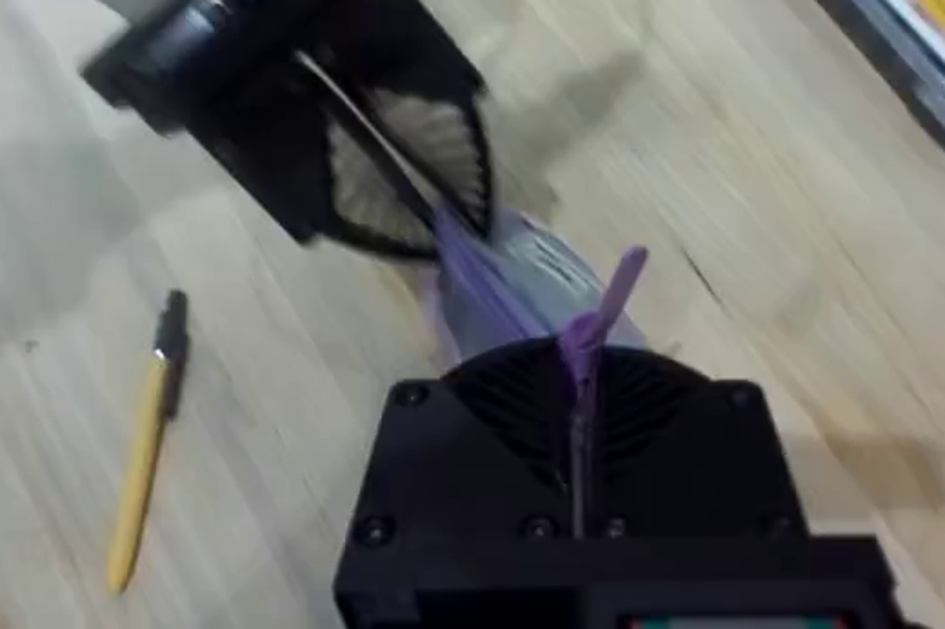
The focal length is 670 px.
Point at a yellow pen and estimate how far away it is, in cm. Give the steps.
Pixel: (169, 353)
Endpoints: (114, 591), (183, 293)
Size in pixels = √((183 - 114)² + (591 - 293)²) = 306 px
Real size ≈ 14.9 cm
Depth = focal length · real size / size in pixels = 670 · 14.9 / 306 = 32.6 cm
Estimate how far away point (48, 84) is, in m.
0.383
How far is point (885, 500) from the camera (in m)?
0.305
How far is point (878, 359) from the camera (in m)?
0.317
